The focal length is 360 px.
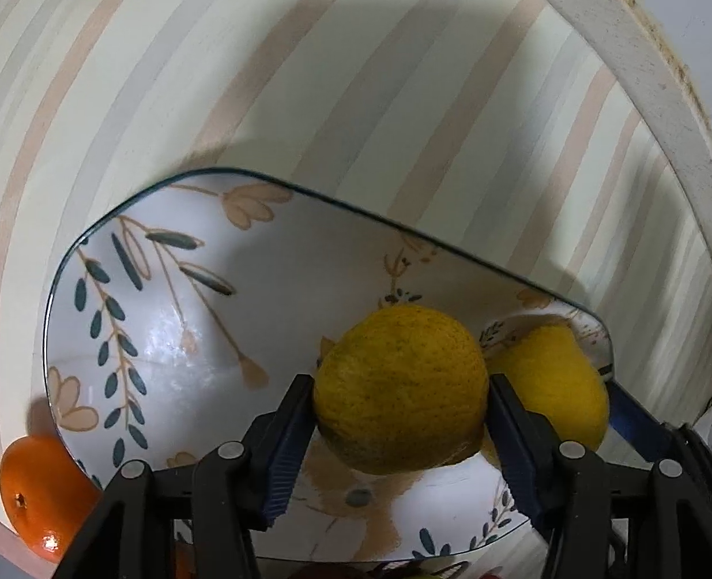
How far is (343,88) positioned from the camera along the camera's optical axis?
11.8cm

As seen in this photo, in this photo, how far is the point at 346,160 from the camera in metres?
0.13

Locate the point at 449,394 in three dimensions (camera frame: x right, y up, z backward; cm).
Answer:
(2.6, -3.0, -9.6)

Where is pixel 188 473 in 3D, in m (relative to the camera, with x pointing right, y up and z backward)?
(-0.044, -0.046, -0.073)

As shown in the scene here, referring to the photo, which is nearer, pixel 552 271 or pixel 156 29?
pixel 156 29

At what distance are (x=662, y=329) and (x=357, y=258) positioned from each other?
0.898 ft

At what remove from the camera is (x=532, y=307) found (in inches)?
5.26

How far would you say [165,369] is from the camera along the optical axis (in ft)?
0.39

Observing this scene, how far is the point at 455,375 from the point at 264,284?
7.0 centimetres

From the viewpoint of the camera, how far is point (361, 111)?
12.2cm

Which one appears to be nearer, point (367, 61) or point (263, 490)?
point (263, 490)

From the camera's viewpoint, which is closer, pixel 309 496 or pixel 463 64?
pixel 463 64

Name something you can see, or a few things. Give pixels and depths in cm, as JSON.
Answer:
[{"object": "lemon", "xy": [399, 388], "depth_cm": 9.4}, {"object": "floral plate", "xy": [125, 357], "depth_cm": 11.2}]

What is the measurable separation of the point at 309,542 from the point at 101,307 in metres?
0.14

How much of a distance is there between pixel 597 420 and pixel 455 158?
119 millimetres

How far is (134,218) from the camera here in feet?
0.29

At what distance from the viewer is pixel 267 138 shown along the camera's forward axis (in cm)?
11.7

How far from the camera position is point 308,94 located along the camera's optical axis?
11.6cm
